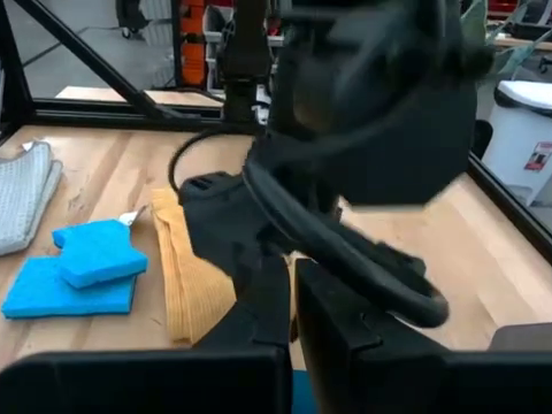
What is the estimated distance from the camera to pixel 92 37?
12.574ft

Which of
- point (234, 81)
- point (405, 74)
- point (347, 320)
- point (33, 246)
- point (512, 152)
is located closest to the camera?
point (347, 320)

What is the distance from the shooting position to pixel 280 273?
92 mm

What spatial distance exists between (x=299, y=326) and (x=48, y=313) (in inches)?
11.71

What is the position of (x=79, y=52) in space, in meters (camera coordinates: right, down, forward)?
(-0.294, -0.232, 0.542)

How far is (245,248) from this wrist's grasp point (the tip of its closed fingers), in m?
0.081

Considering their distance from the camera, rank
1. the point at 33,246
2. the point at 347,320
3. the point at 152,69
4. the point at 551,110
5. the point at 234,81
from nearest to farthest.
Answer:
the point at 347,320 < the point at 33,246 < the point at 234,81 < the point at 551,110 < the point at 152,69

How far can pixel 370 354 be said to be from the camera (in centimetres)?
5.7

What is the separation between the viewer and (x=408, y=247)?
1.448 ft

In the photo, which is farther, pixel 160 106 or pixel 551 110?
pixel 551 110

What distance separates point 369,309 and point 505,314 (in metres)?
0.376

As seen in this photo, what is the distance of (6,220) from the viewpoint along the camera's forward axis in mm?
376

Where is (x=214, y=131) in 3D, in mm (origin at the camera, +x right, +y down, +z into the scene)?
(-102, -124, 610)

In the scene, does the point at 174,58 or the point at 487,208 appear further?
the point at 174,58

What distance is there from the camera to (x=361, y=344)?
61 mm

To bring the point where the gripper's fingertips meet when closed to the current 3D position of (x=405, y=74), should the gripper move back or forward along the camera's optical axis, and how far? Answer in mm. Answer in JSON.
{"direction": "forward", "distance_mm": 23}

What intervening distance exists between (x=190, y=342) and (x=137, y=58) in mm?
3657

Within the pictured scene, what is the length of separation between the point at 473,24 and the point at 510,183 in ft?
6.188

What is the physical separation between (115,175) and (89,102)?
0.222 meters

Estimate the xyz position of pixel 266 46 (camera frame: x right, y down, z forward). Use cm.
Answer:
(-1.5, -23.2, 53.9)

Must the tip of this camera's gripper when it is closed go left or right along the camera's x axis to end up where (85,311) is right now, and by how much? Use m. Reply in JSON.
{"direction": "left", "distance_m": 0.170}

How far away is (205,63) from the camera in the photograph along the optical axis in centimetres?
248.9

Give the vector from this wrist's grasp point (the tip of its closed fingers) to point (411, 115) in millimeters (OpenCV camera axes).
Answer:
(43, -52, 27)

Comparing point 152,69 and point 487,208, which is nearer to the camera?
point 487,208

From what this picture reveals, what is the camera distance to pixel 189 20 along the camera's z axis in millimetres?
2388

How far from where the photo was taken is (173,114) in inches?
24.24

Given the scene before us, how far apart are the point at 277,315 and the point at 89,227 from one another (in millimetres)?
356
